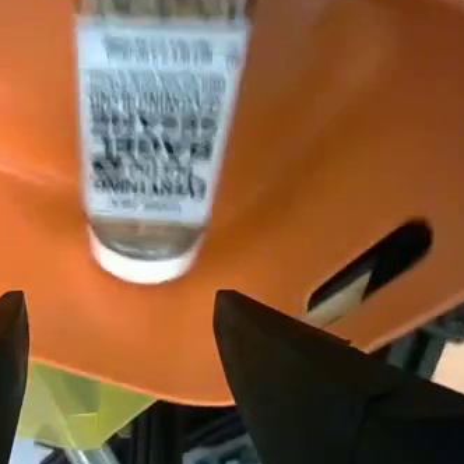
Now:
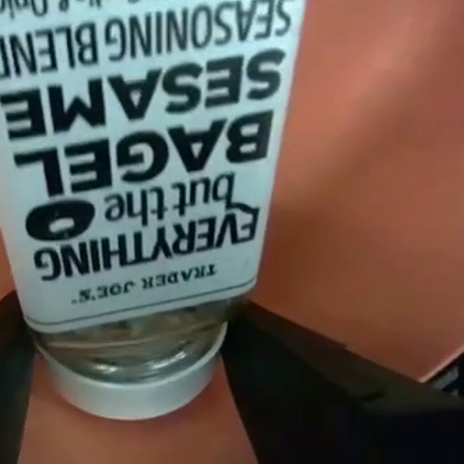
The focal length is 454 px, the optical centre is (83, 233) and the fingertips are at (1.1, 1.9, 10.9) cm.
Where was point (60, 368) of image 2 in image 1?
[99, 241]
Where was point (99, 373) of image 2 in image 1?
[119, 249]
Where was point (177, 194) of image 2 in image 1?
[163, 166]
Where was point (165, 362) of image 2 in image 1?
[154, 252]
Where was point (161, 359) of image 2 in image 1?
[152, 250]
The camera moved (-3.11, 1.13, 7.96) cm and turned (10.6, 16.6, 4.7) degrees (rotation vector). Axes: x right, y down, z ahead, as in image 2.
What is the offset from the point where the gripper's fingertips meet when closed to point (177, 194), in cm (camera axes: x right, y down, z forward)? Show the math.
In image 1: (163, 166)
Lens distortion: small
Without the rotation = (163, 166) rotated by (-10.6, -16.6, -4.7) degrees = (28, 250)
Shift in x = 28 − 177 = -149 px
Pixels from centre = 28 − 83 = -55 px
Depth = (focal length × move right − pixels from centre × move ahead) ÷ shift = (454 × (-3.11) − (-55) × 7.96) ÷ (-149) = (-1411.94 − (-437.8)) ÷ (-149) = -974.14 ÷ (-149) = 6.5 cm
Right of the camera = (x − centre x) × depth ÷ focal length = (177 − 83) × 6.5 ÷ 454 = 1.3 cm
Down from the camera = (y − centre y) × depth ÷ focal length = (194 − 233) × 6.5 ÷ 454 = -0.6 cm
Offset = (right, down, depth) − fingertips = (1.3, -0.6, 6.5) − (1.1, 1.9, 10.9) = (0.2, -2.5, -4.4) cm
Would closing now pinch that exact spot? no
